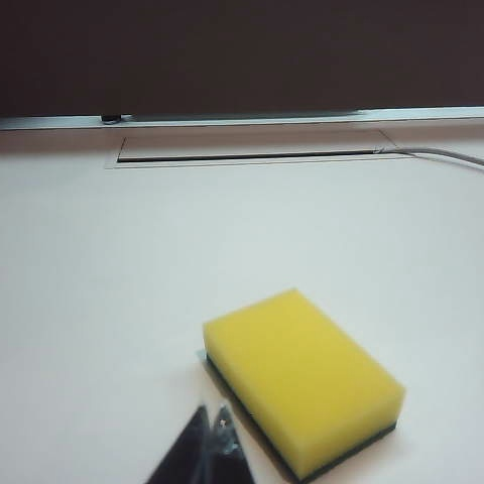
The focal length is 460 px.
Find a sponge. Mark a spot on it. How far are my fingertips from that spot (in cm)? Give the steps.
Where the fingertips would meet: pixel (213, 426), depth: about 9.5 cm
Sponge: pixel (314, 390), depth: about 24.2 cm
Ahead = object depth - fingertip depth = 24.2 - 9.5 = 14.7 cm
Right of the fingertips: about 3.9 cm
Down from the fingertips: about 4.0 cm
Distance = sqrt(ahead^2 + right^2 + down^2) = sqrt(14.7^2 + 3.9^2 + 4.0^2) = 15.7 cm
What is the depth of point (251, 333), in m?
0.279
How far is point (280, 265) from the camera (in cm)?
39.3
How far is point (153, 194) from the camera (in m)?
0.506
